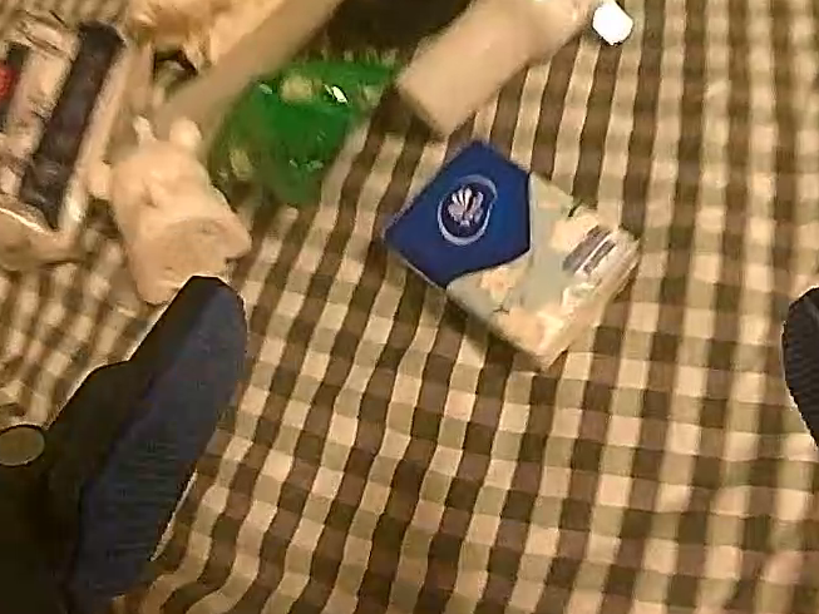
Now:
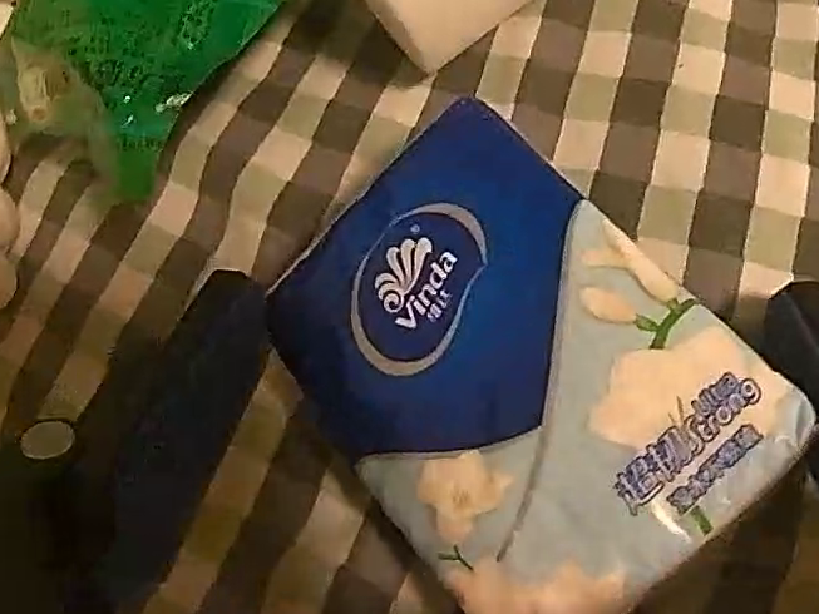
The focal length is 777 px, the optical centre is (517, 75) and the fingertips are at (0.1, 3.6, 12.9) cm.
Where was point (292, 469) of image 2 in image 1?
[403, 318]
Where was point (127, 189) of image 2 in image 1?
[304, 208]
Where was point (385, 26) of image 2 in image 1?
[420, 117]
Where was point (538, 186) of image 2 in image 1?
[510, 169]
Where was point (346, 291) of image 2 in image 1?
[433, 215]
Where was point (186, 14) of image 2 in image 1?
[317, 124]
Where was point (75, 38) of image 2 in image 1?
[265, 137]
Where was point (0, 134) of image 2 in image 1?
[221, 193]
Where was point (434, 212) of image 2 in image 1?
[470, 180]
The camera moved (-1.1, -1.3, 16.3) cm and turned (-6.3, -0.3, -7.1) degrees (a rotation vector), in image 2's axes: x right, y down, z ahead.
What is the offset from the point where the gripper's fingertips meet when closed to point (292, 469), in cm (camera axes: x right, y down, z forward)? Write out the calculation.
Match in image 1: (403, 318)
Lens distortion: too large to triangulate
Depth ≈ 10.8 cm
Right of the camera ≈ -3.6 cm
Down from the camera ≈ 6.2 cm
Offset = (right, down, depth) - fingertips = (-3.6, 6.2, 10.8) - (0.1, 3.6, 12.9) = (-3.7, 2.6, -2.1) cm
Between the fingers? no
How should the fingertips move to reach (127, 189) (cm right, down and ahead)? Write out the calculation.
Match in image 1: (304, 208)
Lens distortion: too large to triangulate
Depth ≈ 13.2 cm
Right of the camera ≈ -7.4 cm
Down from the camera ≈ 2.1 cm
Offset = (right, down, depth) - fingertips = (-7.4, 2.1, 13.2) - (0.1, 3.6, 12.9) = (-7.5, -1.5, 0.3) cm
Between the fingers? no
